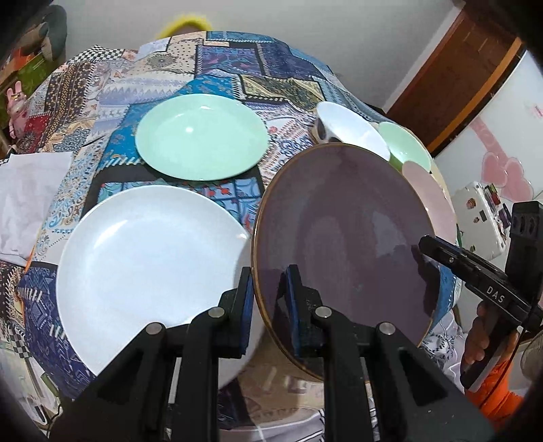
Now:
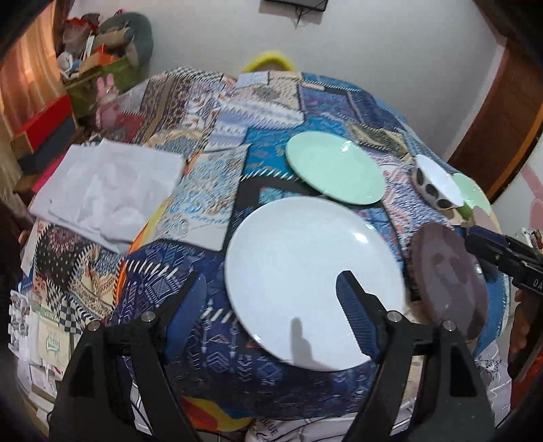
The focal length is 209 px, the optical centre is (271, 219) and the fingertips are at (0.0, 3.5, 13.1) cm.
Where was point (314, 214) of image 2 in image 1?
[141, 207]
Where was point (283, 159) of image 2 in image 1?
[134, 140]
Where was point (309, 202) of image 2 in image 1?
[137, 193]
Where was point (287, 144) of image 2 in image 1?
[141, 120]
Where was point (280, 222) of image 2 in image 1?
[105, 226]
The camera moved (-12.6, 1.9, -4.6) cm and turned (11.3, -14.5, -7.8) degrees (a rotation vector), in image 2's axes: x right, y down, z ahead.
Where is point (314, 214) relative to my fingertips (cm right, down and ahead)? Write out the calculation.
Match in image 1: (141, 207)
Lens distortion: too large to triangulate
Depth ~ 24.8 cm
Right of the camera = (x - centre x) * depth / focal length = (314 - 271) * 24.8 / 209 = 5.1 cm
Down from the camera = (y - centre y) * depth / focal length = (214 - 219) * 24.8 / 209 = -0.6 cm
From the fingertips = (right, down, depth) - fingertips = (5.1, -0.6, 24.8) - (0.0, 3.5, 13.1) = (5.1, -4.1, 11.7) cm
Would closing now pinch that exact spot? no
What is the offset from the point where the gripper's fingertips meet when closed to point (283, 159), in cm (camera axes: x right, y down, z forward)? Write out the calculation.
Match in image 1: (134, 140)
Lens distortion: too large to triangulate
Depth ~ 32.2 cm
Right of the camera ~ 1.9 cm
Down from the camera ~ -9.5 cm
From the fingertips = (right, down, depth) - fingertips = (1.9, -9.5, 32.2) - (0.0, 3.5, 13.1) = (1.9, -13.0, 19.1) cm
Would closing now pinch that exact spot? no
